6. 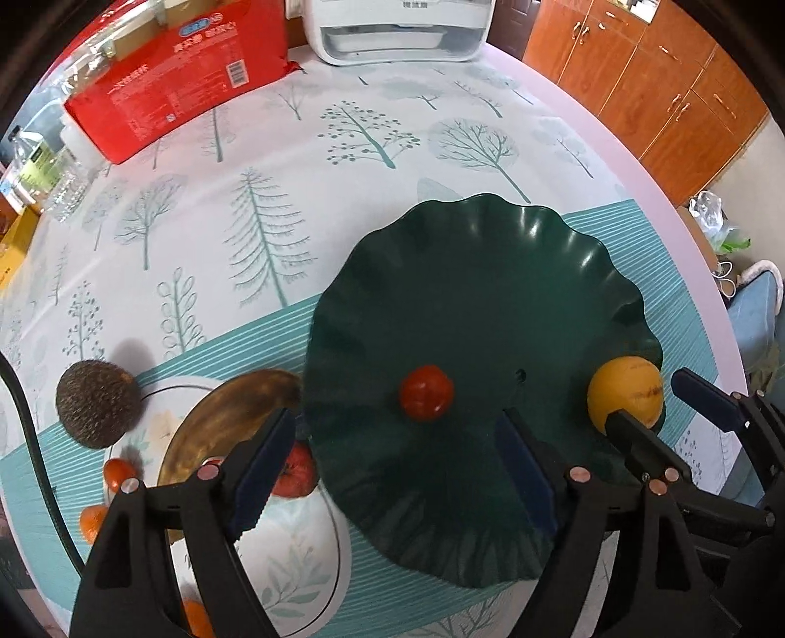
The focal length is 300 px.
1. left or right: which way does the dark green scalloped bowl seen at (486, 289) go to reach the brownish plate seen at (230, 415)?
Left.
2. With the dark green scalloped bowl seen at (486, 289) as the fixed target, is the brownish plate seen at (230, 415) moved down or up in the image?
Up.
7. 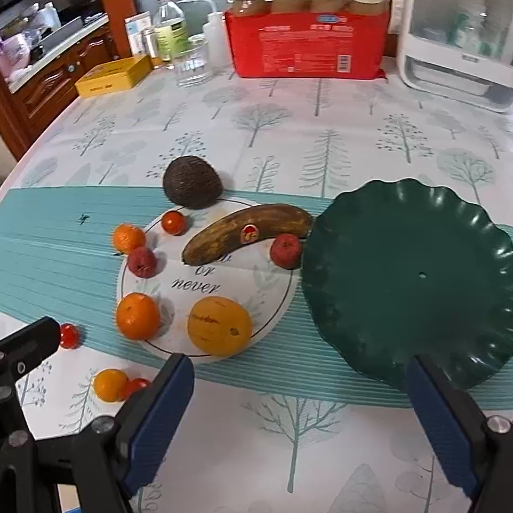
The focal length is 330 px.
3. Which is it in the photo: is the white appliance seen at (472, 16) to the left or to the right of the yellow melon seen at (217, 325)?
Right.
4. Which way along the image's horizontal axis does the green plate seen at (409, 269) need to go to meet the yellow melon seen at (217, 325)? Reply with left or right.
Left.
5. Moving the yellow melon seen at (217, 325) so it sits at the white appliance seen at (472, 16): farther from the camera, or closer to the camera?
Farther.
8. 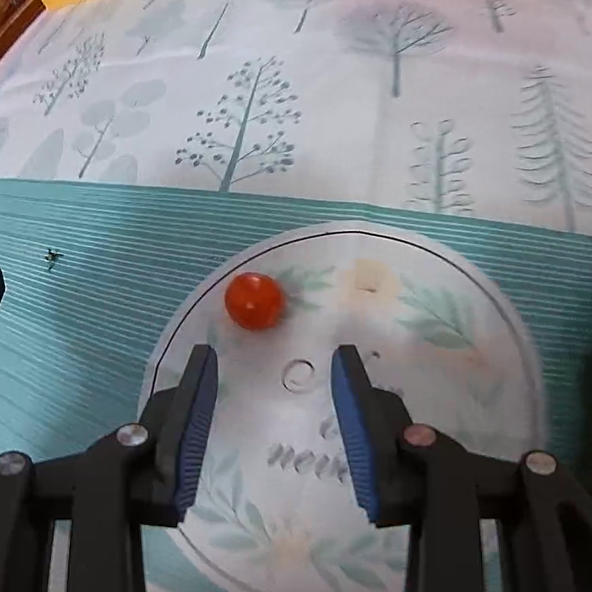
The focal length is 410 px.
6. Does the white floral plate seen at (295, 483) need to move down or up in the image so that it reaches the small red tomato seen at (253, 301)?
Up.
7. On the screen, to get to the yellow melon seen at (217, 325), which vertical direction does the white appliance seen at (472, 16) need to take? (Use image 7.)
Down.
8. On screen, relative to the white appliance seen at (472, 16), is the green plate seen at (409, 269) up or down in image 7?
Down.
